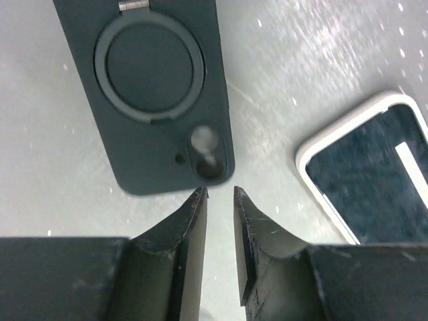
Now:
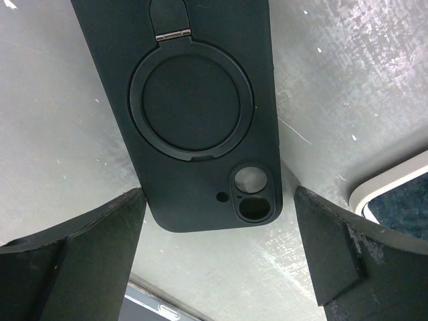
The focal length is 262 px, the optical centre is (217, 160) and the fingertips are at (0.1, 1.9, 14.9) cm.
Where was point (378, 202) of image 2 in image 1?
[317, 158]
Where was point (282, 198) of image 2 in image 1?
[234, 159]
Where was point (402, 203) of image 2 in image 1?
[337, 158]
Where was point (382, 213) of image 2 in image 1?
[322, 169]
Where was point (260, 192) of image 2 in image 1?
[214, 153]
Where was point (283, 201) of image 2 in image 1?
[235, 162]
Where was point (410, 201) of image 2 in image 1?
[344, 156]
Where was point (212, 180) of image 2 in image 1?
[171, 142]
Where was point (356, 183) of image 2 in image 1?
[299, 142]
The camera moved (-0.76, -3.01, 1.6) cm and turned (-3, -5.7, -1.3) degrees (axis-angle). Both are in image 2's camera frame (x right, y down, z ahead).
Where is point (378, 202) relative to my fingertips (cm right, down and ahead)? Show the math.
Same point in image 1: (317, 158)
Lens distortion: small
Corrected for the turn = (317, 158) rotated by (3, 5.7, 1.3) degrees = (349, 147)
Parallax in y = 147 - 202 = -55 px
Pixels from centre = 147 - 160 = -13 px
Depth = (focal length * move down - pixels from centre * move ahead) / parallax = (262 * (-3.01) - (-13) * 1.6) / (-55) = (-788.62 - (-20.8)) / (-55) = -767.82 / (-55) = 14.0 cm
Right of the camera = (x - centre x) * depth / focal length = (378 - 217) * 14.0 / 262 = 8.6 cm
Down from the camera = (y - centre y) * depth / focal length = (202 - 160) * 14.0 / 262 = 2.2 cm
Offset = (right, down, depth) - fingertips = (8.6, 2.2, 14.0) - (0.1, 1.9, 14.9) = (8.5, 0.3, -0.9) cm
Between the fingers? no
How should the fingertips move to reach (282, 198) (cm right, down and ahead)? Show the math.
Same point in image 1: (234, 159)
Lens distortion: small
Corrected for the turn = (234, 159) rotated by (3, 5.7, 1.3) degrees = (261, 146)
Parallax in y = 146 - 198 = -52 px
Pixels from centre = 146 - 160 = -14 px
Depth = (focal length * move down - pixels from centre * move ahead) / parallax = (262 * (-3.01) - (-14) * 1.6) / (-52) = (-788.62 - (-22.4)) / (-52) = -766.22 / (-52) = 14.7 cm
Right of the camera = (x - centre x) * depth / focal length = (282 - 217) * 14.7 / 262 = 3.6 cm
Down from the camera = (y - centre y) * depth / focal length = (198 - 160) * 14.7 / 262 = 2.1 cm
Offset = (right, down, depth) - fingertips = (3.6, 2.1, 14.7) - (0.1, 1.9, 14.9) = (3.5, 0.2, -0.2) cm
Between the fingers? maybe
